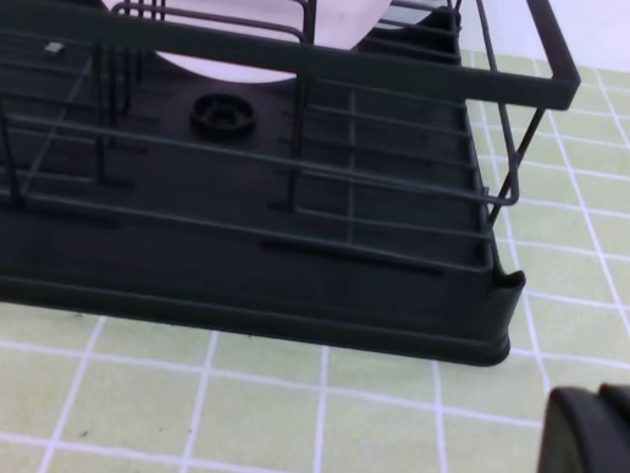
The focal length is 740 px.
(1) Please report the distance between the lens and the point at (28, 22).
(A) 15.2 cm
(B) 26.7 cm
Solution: B
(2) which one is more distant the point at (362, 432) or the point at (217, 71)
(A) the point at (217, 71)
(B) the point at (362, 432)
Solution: A
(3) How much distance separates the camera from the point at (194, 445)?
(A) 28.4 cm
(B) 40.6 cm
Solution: A
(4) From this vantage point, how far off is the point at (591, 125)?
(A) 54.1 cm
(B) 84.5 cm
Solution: A
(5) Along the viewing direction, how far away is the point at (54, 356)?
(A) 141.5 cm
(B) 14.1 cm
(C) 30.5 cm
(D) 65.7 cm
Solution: C
